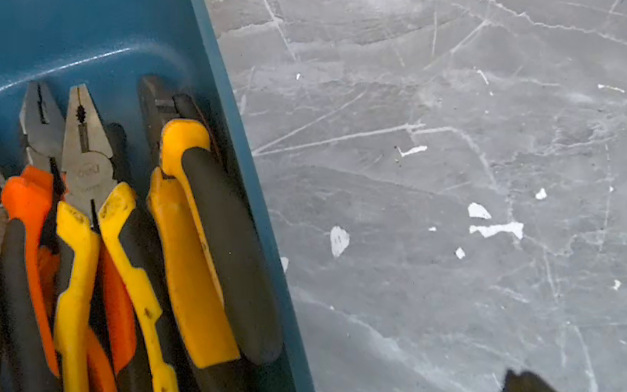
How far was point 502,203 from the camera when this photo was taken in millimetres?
258

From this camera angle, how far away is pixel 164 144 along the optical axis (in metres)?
0.208

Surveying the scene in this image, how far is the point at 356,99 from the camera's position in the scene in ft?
0.890

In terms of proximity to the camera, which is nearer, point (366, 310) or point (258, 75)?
point (366, 310)

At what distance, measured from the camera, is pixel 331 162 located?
0.855 ft

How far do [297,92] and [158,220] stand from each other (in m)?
0.100

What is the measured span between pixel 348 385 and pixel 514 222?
3.99 inches

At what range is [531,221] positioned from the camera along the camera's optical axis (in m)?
0.256

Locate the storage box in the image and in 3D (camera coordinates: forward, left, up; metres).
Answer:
[8, 35], at (0.240, 0.159, 0.077)

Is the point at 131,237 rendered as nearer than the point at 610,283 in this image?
Yes

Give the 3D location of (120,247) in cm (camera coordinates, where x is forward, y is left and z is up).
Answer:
(20.9, 8.0, -1.9)

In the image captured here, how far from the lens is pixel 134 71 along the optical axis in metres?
0.269

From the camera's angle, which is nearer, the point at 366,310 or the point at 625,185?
the point at 366,310

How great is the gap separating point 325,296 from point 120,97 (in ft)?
0.468

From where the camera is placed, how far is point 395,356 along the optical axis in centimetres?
23.7

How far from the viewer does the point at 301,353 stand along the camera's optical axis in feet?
0.568

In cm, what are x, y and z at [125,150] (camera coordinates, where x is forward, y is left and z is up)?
(24.6, 9.4, 2.1)

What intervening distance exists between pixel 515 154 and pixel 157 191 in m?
0.171
